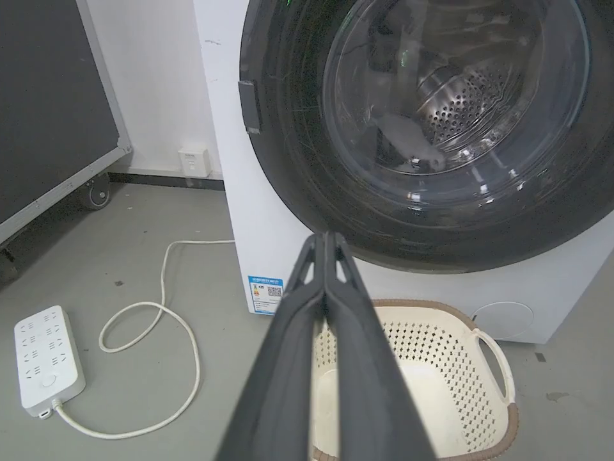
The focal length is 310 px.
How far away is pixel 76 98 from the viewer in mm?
906

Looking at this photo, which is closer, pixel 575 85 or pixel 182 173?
pixel 575 85

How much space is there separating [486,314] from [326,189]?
0.395m

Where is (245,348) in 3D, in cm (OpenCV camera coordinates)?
(-12.5, 24.2, 65.2)

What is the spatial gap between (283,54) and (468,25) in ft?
0.715

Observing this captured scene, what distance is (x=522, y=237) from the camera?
0.403 metres

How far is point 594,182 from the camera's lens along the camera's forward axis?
34.0cm

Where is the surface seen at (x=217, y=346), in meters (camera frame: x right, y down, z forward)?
(-0.184, 0.238, 0.659)

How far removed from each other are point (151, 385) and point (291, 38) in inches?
24.86

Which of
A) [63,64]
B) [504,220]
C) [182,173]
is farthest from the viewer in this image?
[182,173]

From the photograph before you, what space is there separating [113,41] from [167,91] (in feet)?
0.660

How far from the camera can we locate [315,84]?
382 mm

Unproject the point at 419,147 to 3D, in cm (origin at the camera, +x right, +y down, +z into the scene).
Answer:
(16.5, -12.2, 44.3)

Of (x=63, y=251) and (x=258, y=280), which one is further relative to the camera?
(x=63, y=251)

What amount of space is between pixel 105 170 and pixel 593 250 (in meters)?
1.348

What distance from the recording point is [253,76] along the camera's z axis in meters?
0.359

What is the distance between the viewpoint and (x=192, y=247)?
92.6cm

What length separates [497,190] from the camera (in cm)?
41.8

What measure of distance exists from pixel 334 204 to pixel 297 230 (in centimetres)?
10.1

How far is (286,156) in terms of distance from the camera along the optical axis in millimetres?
418

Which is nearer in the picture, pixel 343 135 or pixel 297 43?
pixel 297 43

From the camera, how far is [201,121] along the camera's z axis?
1052 millimetres

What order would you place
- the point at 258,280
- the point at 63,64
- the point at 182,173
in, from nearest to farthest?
the point at 258,280, the point at 63,64, the point at 182,173
